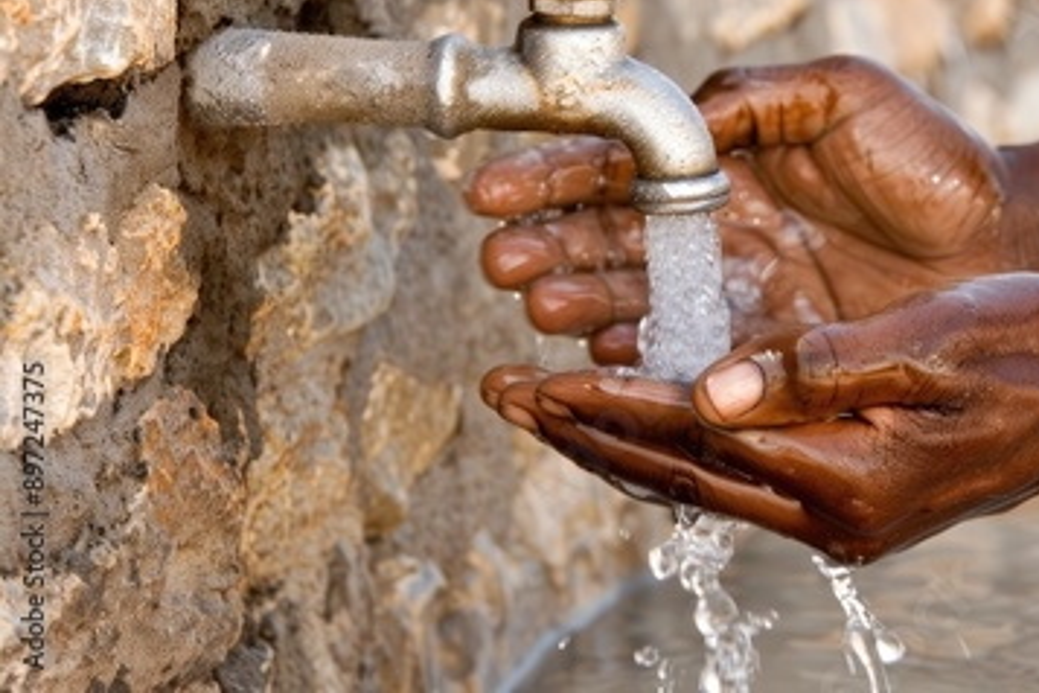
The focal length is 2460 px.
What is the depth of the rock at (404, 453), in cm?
204.5
